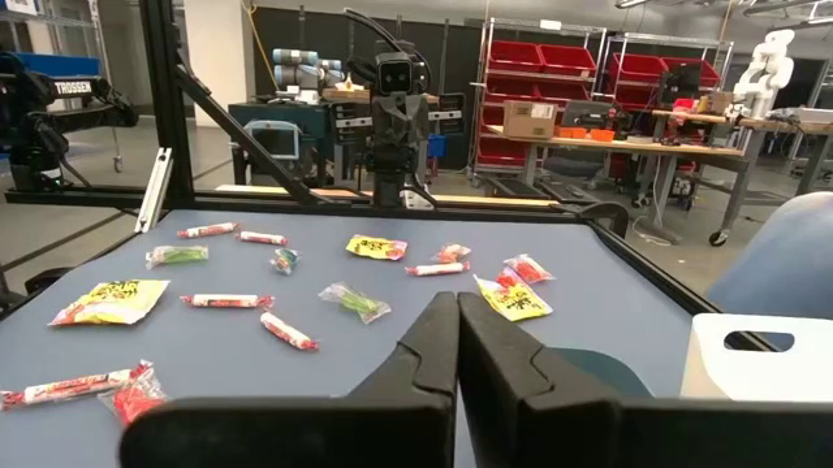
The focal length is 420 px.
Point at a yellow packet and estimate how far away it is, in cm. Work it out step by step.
Location: (383, 248)
Edge pixels: (348, 244), (403, 252)
Size in pixels = sqrt((403 - 348)^2 + (252 - 244)^2) = 56 px
Physical size ≈ 8.1 cm
Depth = focal length * physical size / size in pixels = 420 * 8.1 / 56 = 60.8 cm
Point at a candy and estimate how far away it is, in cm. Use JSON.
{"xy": [284, 332], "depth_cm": 39.1}
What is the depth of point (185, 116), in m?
0.693
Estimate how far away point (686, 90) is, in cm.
403.0
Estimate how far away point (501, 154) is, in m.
4.056
